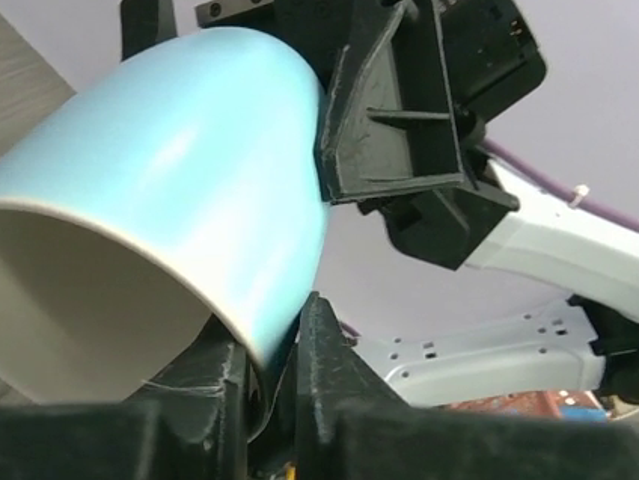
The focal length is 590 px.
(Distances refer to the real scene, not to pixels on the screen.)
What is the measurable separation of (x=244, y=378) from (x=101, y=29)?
2.296 feet

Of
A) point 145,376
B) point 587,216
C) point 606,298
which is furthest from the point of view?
point 606,298

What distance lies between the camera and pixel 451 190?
0.327m

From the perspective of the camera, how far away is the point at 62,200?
0.321 ft

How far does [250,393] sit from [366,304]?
73.5 centimetres

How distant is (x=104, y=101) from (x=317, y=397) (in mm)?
83

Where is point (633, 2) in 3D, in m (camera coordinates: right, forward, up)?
(0.317, 0.617, 0.240)

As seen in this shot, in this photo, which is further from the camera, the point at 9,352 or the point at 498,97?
the point at 498,97

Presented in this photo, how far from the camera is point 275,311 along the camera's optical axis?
4.66 inches

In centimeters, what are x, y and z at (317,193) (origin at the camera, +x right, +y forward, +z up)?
(-0.1, 14.7, 1.1)

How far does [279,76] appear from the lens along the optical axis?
15.5cm

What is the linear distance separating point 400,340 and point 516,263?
16.0cm

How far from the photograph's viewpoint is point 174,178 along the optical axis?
4.33 inches

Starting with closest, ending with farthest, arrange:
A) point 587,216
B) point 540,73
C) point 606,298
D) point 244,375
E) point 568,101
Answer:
1. point 244,375
2. point 540,73
3. point 587,216
4. point 606,298
5. point 568,101

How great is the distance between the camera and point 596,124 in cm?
67.6

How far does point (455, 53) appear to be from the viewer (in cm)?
27.9

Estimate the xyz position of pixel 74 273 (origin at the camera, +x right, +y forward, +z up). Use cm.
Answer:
(-6.9, 16.1, -1.0)

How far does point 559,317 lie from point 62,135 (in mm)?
445

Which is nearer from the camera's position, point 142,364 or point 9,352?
point 9,352

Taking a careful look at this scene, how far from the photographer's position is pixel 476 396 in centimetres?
47.9

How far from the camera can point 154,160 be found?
11.1cm

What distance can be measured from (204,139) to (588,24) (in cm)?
62.7

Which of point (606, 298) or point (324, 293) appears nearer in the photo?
point (606, 298)
